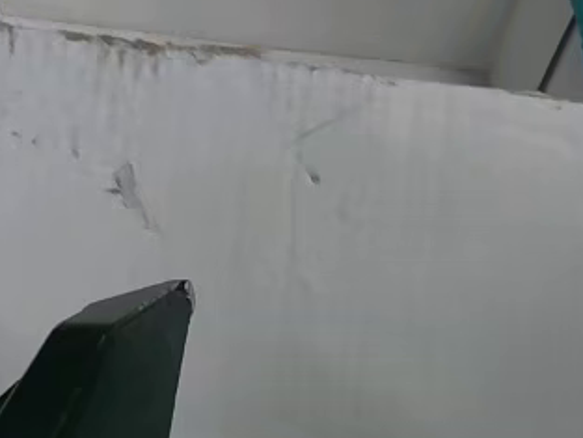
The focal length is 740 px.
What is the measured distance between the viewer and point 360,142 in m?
0.172

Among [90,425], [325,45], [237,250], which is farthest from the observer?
[325,45]

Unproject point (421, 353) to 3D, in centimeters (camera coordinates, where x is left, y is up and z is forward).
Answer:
(-3.1, -3.2, 16.9)

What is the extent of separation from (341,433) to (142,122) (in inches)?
3.29

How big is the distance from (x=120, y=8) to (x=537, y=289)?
0.708ft

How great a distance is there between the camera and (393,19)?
1.032 ft

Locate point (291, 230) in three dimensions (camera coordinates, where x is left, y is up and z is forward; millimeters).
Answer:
(0, -3, 167)

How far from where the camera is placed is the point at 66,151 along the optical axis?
16.8cm

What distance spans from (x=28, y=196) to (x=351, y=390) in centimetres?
8.3

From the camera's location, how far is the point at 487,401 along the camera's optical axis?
0.562ft

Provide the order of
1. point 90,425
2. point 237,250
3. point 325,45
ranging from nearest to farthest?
point 90,425 < point 237,250 < point 325,45

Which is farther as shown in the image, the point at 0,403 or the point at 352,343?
the point at 352,343

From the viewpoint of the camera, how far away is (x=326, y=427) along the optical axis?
0.167 metres

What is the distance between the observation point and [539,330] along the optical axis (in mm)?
173

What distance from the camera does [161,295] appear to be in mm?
93

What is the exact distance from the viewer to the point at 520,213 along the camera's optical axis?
175mm

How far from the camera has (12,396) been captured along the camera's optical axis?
0.070 metres

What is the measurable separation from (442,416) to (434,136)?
0.220 ft

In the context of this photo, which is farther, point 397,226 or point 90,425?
point 397,226

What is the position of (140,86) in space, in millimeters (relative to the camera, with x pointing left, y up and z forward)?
(33, 29, 170)

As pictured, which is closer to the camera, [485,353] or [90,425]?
[90,425]

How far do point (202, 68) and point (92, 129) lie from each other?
2.8cm

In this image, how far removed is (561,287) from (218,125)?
9.1cm
